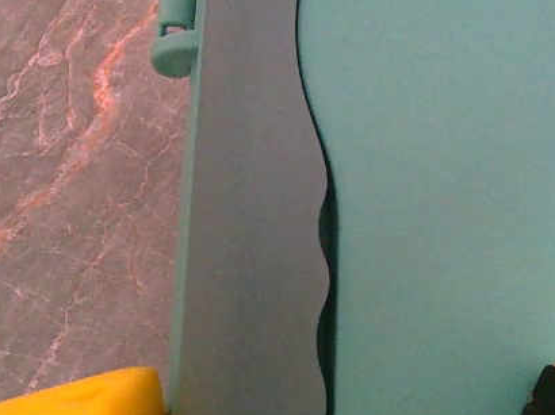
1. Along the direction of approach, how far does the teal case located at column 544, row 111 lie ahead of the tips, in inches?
1.0 inches.
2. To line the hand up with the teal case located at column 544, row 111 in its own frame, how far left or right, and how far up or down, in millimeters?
35 millimeters right, 43 millimeters up.
